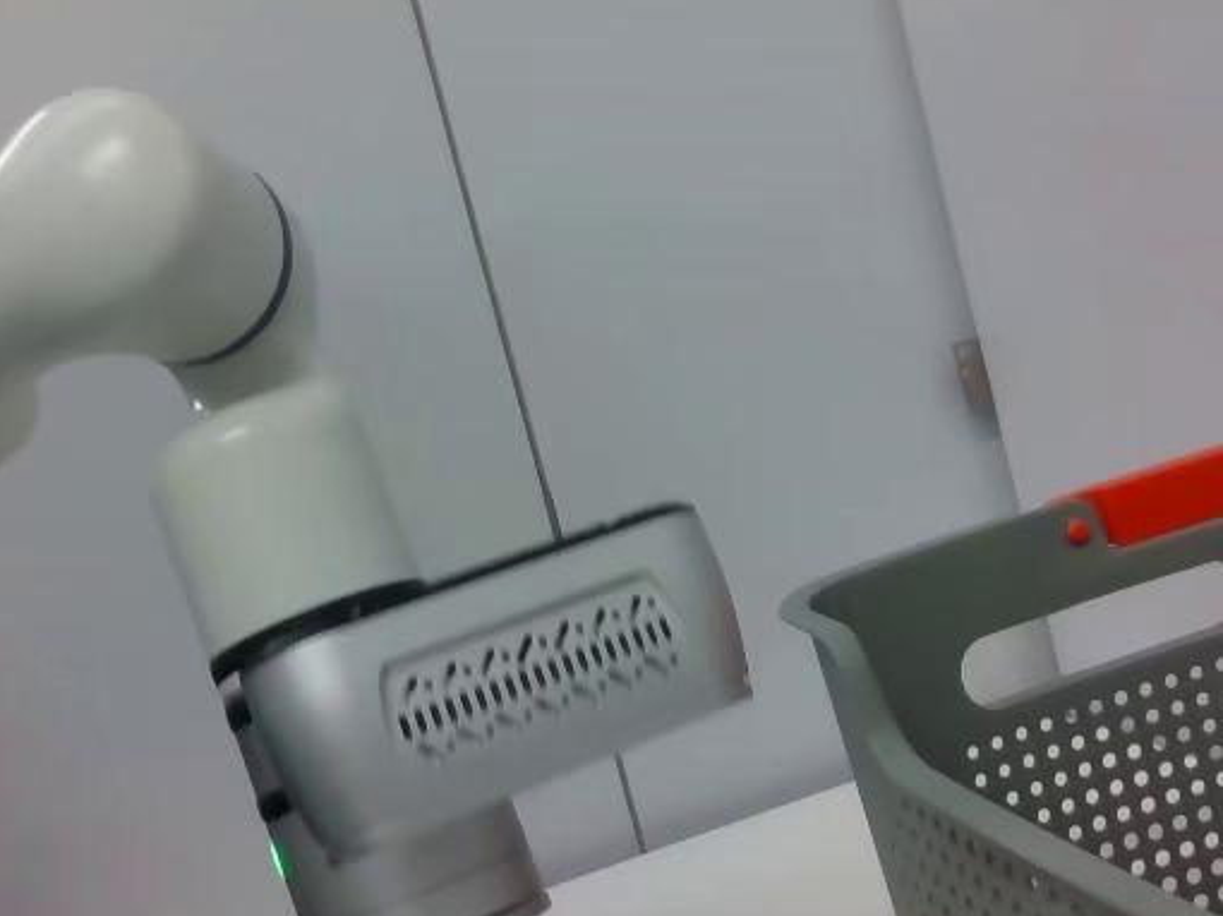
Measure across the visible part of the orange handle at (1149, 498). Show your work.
Physical span ≈ 2.4 cm
Opposite edges: (1141, 470), (1161, 534)
Span in pixels = √((1161 − 1141)² + (534 − 470)²) = 67 px
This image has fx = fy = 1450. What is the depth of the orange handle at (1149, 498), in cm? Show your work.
Depth = focal length × physical span / span in pixels = 1450 × 2.4 / 67 = 51.9 cm
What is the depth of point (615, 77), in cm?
79.3
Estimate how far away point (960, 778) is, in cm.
50.9
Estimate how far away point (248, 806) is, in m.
0.806
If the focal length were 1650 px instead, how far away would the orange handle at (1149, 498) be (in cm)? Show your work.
Depth = focal length × physical span / span in pixels = 1650 × 2.4 / 67 = 59.1 cm
